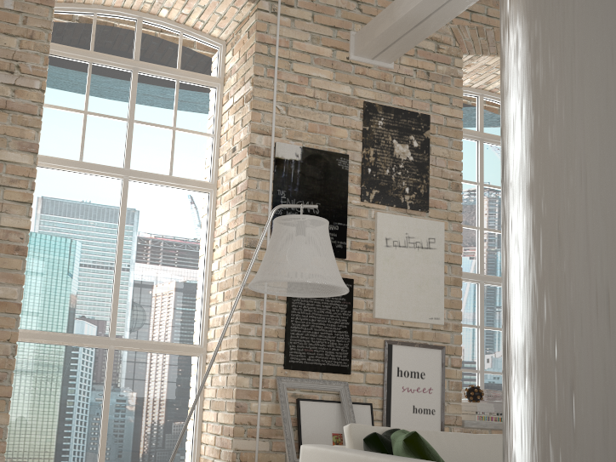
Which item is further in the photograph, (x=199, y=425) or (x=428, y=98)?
(x=428, y=98)

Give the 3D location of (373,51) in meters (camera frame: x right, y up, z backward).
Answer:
(0.48, 1.33, -5.80)

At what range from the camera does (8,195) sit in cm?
454

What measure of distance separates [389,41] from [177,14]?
1.64 m

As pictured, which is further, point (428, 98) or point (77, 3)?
point (428, 98)

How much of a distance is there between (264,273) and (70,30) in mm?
3322

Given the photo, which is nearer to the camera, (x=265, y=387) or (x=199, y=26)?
(x=265, y=387)

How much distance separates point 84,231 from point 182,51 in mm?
1681

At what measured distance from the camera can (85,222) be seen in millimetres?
5414

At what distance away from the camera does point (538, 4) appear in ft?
0.65

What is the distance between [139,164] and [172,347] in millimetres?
1410

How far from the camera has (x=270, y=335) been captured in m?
5.15

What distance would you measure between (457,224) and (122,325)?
266 centimetres

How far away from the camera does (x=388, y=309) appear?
18.3ft

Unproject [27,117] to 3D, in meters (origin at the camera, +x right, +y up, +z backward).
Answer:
(-1.78, 0.73, -4.70)

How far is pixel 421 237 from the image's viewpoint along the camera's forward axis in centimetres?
581

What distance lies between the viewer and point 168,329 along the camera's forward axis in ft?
18.2

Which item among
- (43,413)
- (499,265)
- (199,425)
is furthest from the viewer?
(499,265)

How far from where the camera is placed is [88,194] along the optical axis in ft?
17.9

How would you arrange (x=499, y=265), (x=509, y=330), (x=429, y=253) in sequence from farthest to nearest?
(x=499, y=265) → (x=429, y=253) → (x=509, y=330)

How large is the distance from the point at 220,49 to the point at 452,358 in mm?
3017

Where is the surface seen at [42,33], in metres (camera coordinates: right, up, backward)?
(-1.73, 1.29, -4.83)

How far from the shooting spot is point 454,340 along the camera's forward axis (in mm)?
5804
